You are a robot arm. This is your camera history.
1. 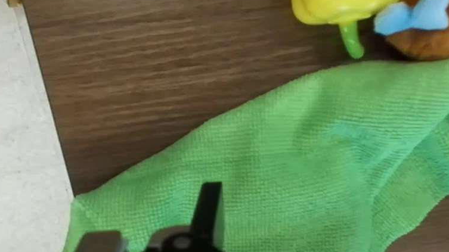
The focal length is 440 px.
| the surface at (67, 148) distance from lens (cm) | 22.6 |
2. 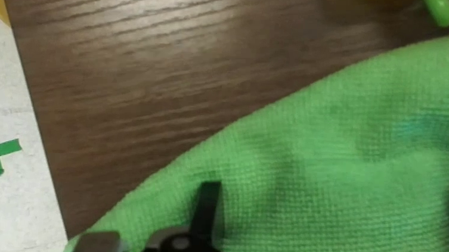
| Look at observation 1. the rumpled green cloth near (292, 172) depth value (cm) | 19.2 |
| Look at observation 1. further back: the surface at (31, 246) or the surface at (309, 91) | surface at (31, 246) |
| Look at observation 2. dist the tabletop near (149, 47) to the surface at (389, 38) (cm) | 8.8 |
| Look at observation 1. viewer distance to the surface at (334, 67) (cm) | 20.5 |
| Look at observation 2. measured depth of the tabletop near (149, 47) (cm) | 16.7 |
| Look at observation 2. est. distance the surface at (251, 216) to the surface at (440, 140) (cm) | 6.9 |
